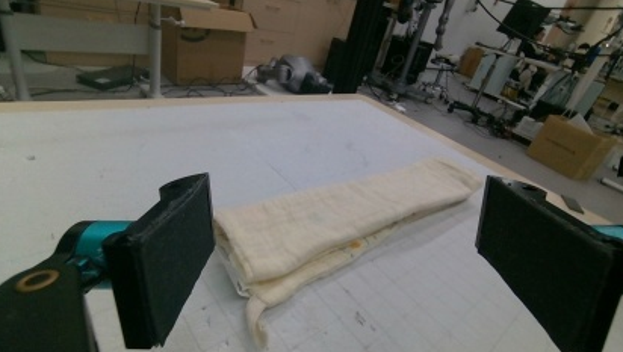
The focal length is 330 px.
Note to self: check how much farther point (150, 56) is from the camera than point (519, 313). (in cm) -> 152.2 cm
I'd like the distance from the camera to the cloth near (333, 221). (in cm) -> 25.8 cm
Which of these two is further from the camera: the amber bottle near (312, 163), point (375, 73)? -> Amber bottle not found
